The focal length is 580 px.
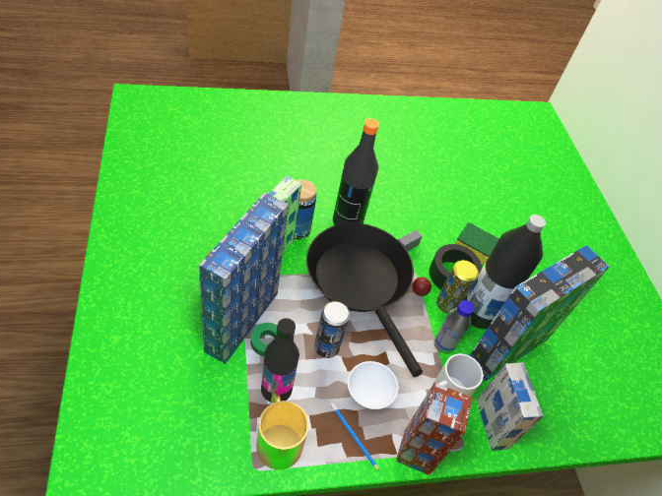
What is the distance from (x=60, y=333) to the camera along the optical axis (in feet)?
5.908

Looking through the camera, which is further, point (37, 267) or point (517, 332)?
point (37, 267)

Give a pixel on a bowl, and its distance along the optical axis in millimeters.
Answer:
(372, 385), 1144 millimeters

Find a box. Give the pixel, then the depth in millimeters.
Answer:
[508, 406], 1028 millimeters

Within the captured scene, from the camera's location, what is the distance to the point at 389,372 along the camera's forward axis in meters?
1.142

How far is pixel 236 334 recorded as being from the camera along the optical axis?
3.639 ft

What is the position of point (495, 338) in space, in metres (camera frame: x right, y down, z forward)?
(0.313, 0.172, 1.106)

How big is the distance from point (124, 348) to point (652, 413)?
1.076 metres

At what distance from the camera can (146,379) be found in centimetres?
109.3

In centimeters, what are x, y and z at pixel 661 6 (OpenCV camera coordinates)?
(79.5, -58.1, 138.7)

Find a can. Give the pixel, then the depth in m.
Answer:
[457, 285], 1.200 m

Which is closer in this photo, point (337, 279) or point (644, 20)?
point (337, 279)

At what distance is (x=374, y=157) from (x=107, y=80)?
1.805 meters

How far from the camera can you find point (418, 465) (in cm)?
103.9

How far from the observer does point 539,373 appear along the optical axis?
121.9 centimetres

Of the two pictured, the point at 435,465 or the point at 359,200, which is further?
the point at 359,200

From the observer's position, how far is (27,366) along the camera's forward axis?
1.720 meters

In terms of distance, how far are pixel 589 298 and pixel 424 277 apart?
40.2cm

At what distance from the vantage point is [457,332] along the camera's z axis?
45.18 inches

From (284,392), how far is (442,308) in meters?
0.411
